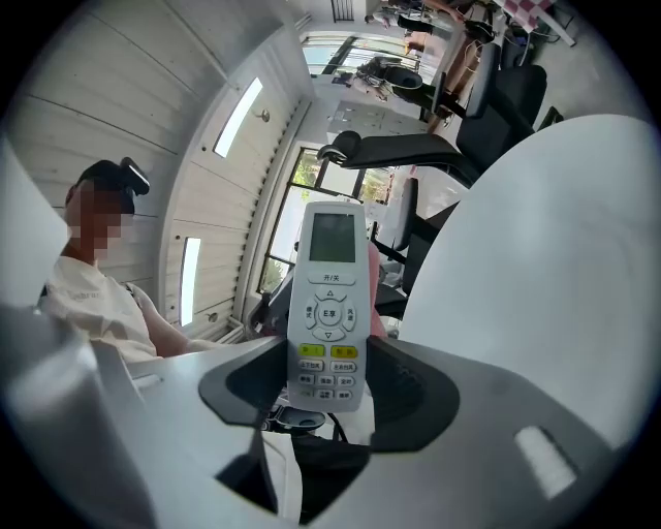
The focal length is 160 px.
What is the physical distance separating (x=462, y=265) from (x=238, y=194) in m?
3.03

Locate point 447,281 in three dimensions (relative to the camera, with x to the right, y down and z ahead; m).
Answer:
(0.207, 0.038, 0.232)

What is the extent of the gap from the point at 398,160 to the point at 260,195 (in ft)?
10.41

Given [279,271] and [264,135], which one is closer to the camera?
[264,135]

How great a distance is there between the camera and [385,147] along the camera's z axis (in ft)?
1.88

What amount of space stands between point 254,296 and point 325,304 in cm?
374.5

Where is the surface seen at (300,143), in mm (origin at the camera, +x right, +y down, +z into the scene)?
(-638, -2582, 2947)

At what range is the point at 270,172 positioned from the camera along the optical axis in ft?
9.58

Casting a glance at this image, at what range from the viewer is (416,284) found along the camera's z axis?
337 mm

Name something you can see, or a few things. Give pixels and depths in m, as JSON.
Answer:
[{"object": "slim white rectangular plastic remote", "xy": [331, 299], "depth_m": 0.094}]

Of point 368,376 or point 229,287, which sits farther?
point 229,287

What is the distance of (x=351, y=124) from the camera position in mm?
2329

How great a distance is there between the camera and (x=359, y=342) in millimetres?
88

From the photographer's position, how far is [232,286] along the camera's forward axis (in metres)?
3.06

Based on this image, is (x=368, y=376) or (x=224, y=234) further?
(x=224, y=234)

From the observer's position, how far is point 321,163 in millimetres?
3159

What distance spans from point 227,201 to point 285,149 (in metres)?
1.71

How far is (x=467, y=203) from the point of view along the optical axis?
0.710 feet
